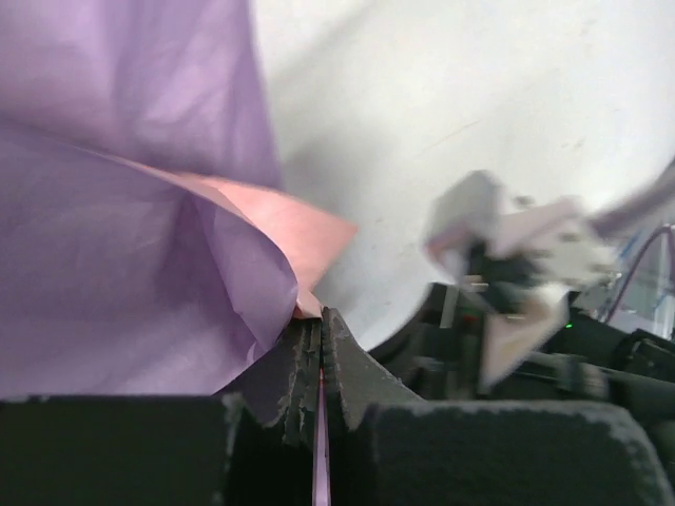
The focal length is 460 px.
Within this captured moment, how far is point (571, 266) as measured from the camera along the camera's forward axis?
0.523ft

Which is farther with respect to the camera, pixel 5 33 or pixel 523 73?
pixel 523 73

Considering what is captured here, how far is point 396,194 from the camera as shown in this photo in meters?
0.283

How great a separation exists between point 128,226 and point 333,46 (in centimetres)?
12.7

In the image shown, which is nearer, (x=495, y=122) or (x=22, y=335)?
(x=22, y=335)

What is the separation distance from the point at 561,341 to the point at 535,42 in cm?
32.0

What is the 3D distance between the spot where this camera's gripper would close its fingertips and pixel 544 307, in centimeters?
8.2

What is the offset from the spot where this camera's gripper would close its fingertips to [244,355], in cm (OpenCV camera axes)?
(-4.3, 3.1, 9.3)

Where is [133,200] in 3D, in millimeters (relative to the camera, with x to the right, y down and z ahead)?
(-82, -20, 182)

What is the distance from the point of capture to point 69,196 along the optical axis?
6.61 inches

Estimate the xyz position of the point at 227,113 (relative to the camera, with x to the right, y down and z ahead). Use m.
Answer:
(-0.047, -0.059, 0.196)

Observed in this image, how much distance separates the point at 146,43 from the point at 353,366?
0.466 feet

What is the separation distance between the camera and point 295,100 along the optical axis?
219mm

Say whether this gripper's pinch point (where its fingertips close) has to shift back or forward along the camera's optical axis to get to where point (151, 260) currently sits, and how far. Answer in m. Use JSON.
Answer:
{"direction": "forward", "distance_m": 0.050}

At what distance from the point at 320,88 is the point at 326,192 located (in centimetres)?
5.4

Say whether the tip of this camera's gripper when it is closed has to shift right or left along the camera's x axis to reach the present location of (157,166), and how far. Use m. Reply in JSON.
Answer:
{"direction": "left", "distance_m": 0.067}

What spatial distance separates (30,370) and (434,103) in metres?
0.247

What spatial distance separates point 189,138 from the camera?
0.190m

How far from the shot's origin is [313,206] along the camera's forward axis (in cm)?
24.8

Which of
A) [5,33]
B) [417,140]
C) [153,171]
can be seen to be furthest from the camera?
[417,140]

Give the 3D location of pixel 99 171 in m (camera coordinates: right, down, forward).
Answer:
(-0.090, -0.030, 0.170)

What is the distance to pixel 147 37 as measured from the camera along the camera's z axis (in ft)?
0.539

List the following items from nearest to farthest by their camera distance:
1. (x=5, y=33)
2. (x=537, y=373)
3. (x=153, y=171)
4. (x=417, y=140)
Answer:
(x=5, y=33), (x=153, y=171), (x=537, y=373), (x=417, y=140)

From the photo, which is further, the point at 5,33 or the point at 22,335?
the point at 22,335

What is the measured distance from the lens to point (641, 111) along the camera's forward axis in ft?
1.512

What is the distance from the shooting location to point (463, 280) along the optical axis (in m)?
0.172
